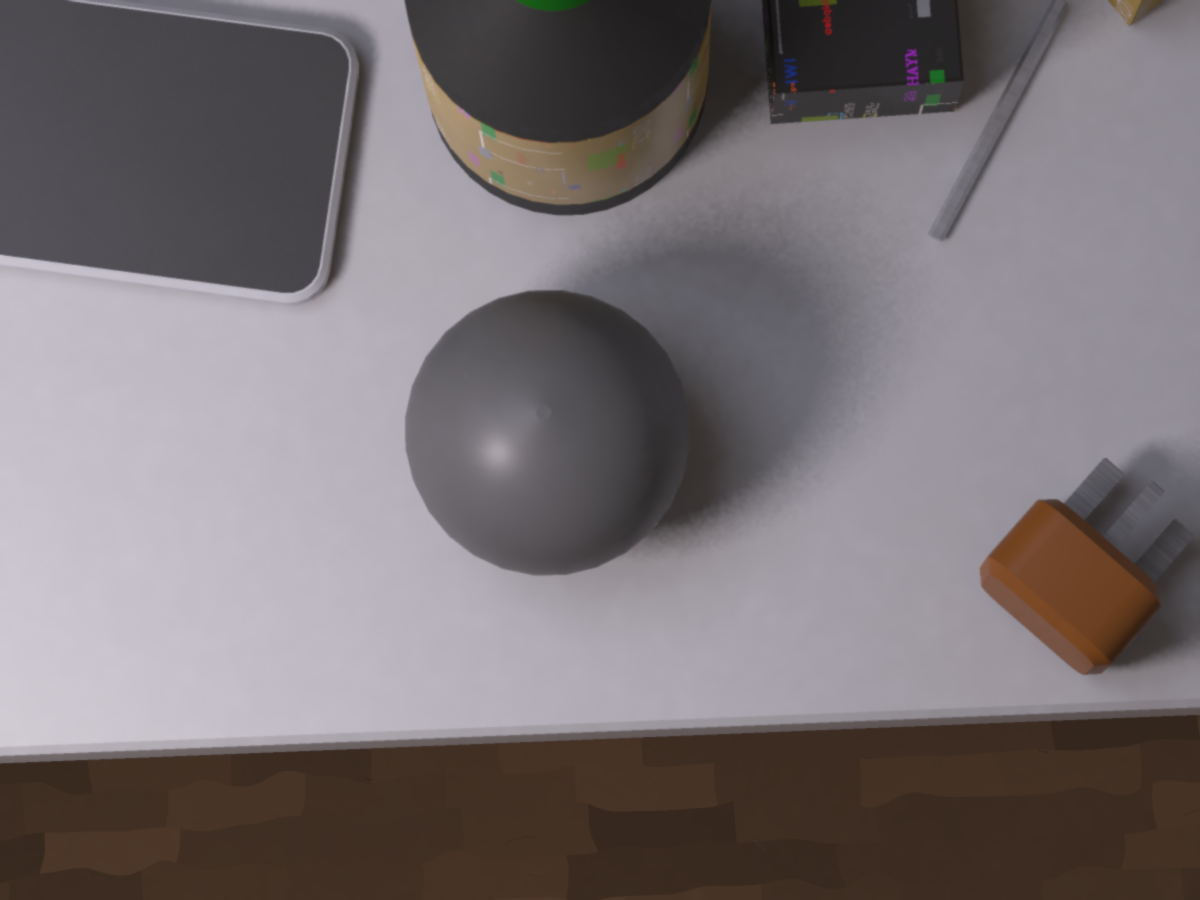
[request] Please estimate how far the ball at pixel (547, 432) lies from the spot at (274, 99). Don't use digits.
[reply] thirteen centimetres
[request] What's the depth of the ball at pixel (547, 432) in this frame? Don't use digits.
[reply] one hundred two centimetres
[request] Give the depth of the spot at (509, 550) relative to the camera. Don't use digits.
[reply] one hundred four centimetres
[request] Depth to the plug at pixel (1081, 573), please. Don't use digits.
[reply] one hundred four centimetres
